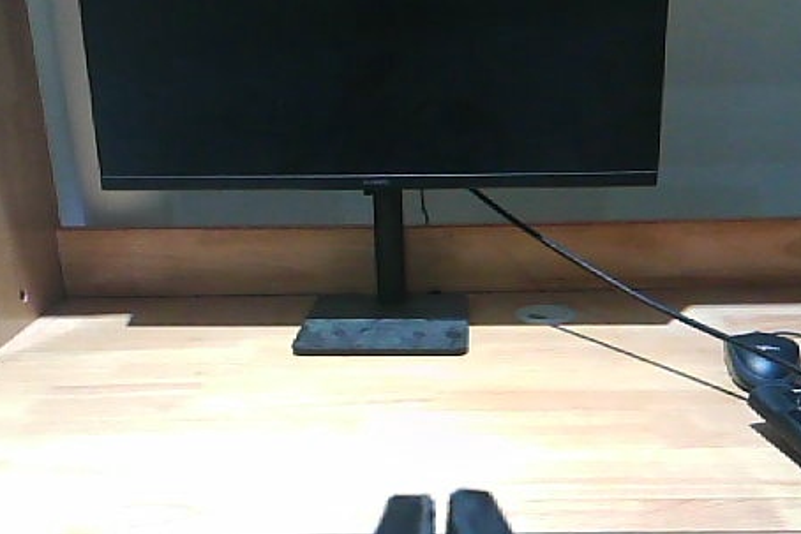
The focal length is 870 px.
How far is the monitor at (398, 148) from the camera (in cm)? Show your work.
Real span ≈ 52.2 cm
Endpoints: (97, 148), (658, 148)
Span in pixels = 658 − 97 = 561 px
Depth = focal length × real span ÷ span in pixels = 870 × 52.2 ÷ 561 = 81.0 cm
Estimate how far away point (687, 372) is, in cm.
78.2
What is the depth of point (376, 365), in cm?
79.9
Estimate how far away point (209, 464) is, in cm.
62.8
